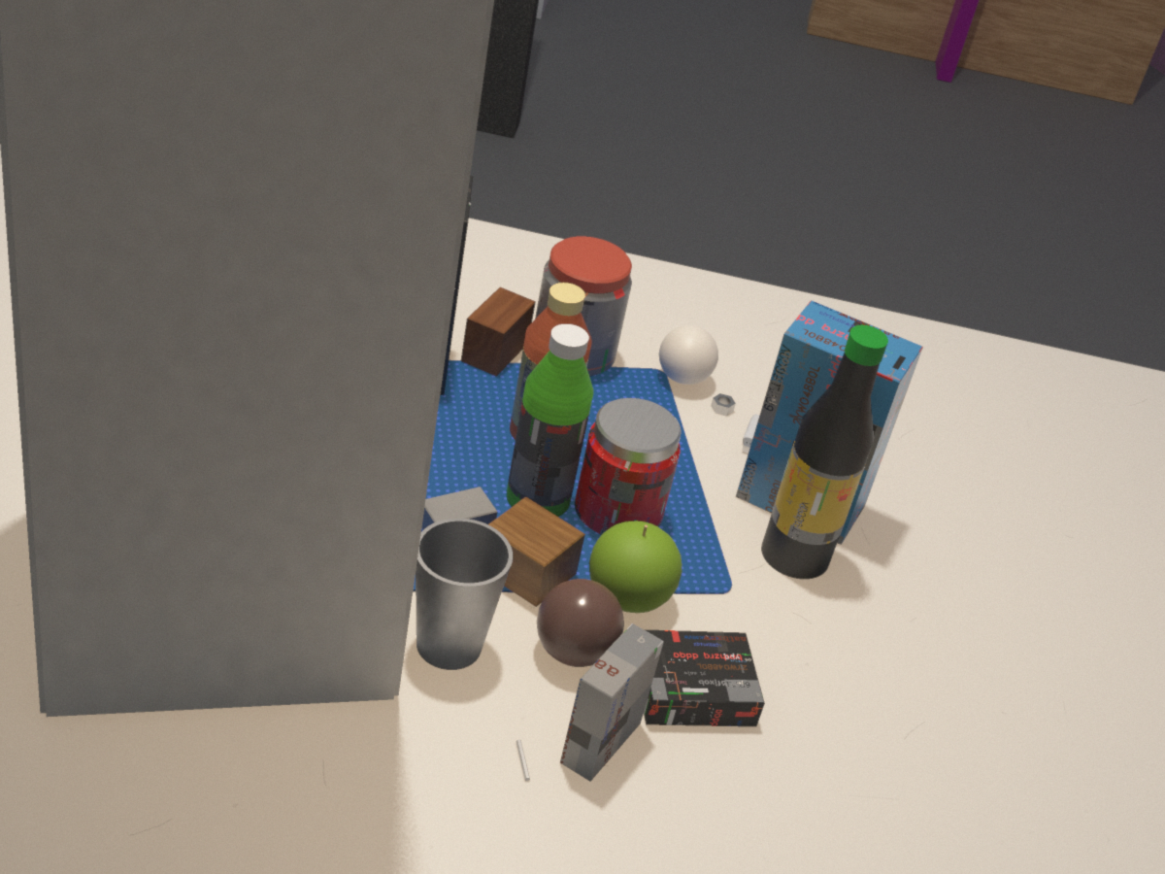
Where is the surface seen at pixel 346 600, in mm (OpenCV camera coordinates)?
(-161, 112, 1088)

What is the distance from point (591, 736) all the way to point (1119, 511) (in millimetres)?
638

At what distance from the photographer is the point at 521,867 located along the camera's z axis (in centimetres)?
107.1

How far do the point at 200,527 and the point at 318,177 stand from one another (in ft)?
0.874

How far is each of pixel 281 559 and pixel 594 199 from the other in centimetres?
242.5

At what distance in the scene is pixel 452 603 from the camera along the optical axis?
3.751 feet

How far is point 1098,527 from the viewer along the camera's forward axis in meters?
1.465

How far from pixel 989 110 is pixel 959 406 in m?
2.704

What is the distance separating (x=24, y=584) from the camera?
3.922 ft

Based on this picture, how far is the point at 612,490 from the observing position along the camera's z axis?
1302mm

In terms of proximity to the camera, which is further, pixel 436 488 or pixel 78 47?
pixel 436 488

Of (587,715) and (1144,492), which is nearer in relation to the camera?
(587,715)

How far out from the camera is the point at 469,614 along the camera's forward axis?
1.153 metres

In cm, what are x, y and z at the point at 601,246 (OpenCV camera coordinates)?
(1.8, -17.8, 148.5)

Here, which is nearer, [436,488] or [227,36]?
[227,36]

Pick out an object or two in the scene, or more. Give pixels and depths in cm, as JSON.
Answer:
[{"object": "cup", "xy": [456, 605], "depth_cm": 114.4}, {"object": "box", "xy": [704, 681], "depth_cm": 119.4}]

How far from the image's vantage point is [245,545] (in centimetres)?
103.7

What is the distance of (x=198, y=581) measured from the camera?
1049 millimetres
